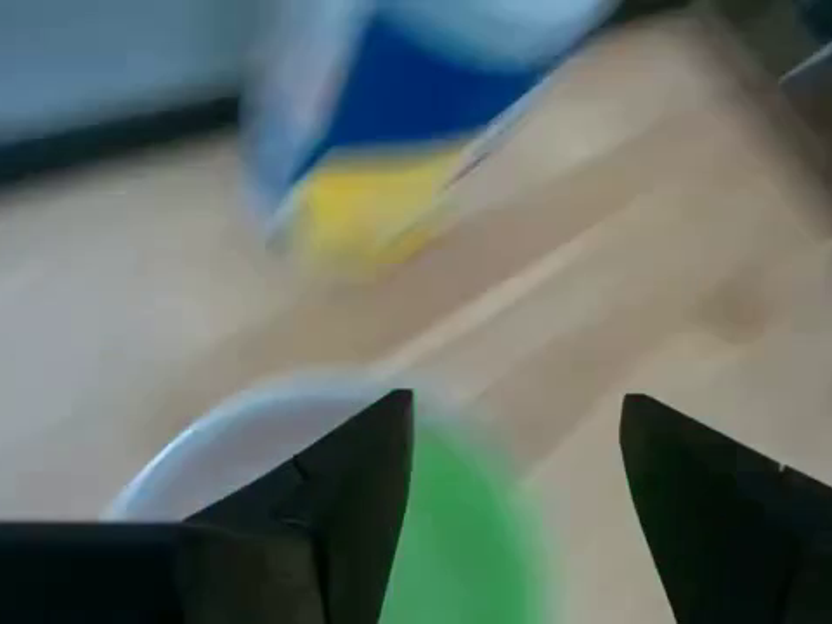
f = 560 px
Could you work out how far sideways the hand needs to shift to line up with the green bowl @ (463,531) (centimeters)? Left: 1.1 centimeters
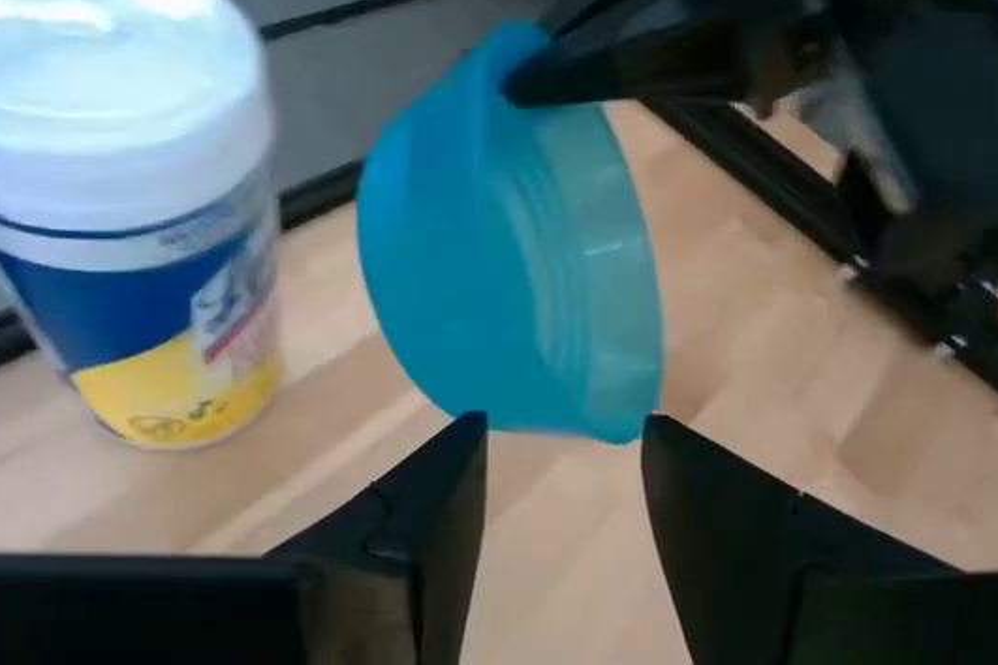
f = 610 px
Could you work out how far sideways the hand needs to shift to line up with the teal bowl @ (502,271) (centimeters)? Left: 1.1 centimeters
